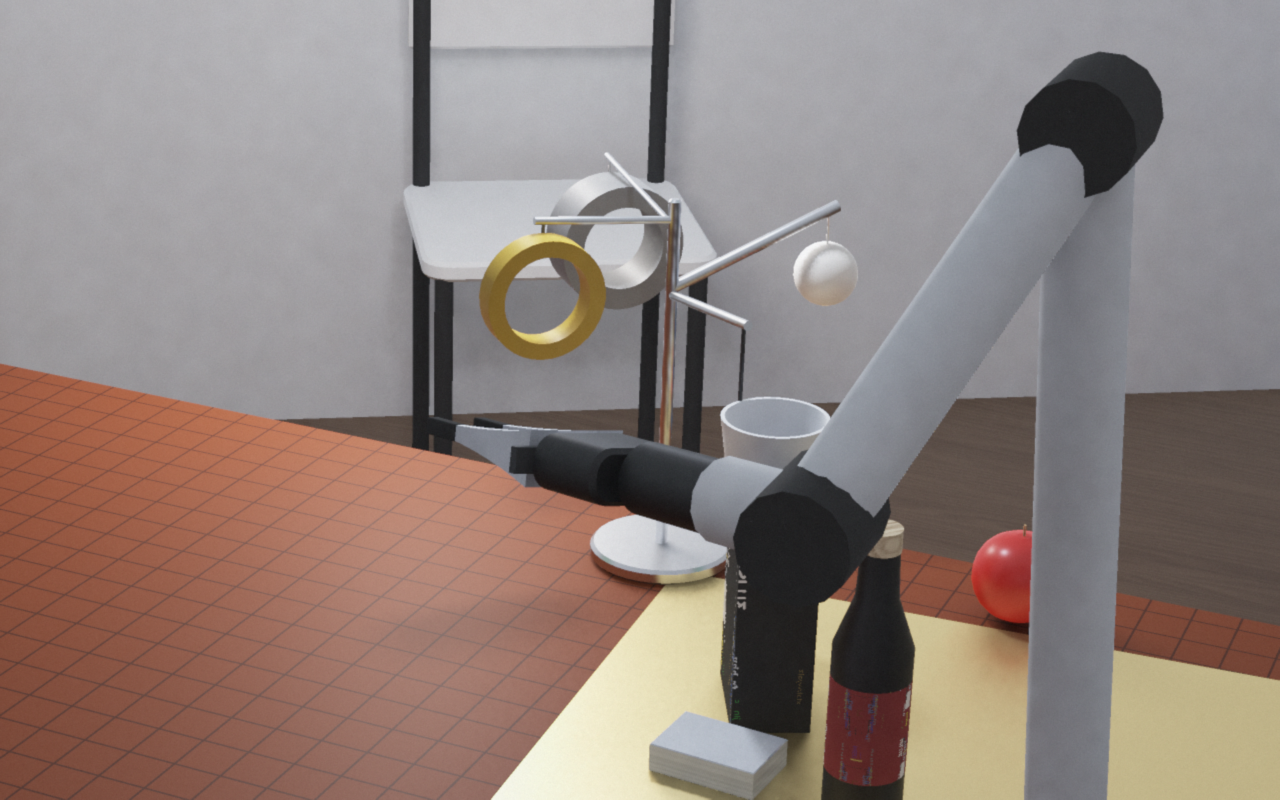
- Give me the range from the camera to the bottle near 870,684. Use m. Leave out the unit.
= 1.79
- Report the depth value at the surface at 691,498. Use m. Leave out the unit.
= 1.36
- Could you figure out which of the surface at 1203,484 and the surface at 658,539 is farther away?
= surface at 1203,484
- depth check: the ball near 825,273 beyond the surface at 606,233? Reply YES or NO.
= NO.
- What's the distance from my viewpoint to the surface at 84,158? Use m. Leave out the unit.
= 4.08
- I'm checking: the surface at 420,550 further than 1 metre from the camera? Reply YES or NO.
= YES.
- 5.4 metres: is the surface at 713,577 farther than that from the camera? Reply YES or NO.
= NO.
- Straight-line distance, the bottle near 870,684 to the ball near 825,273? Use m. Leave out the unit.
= 0.52
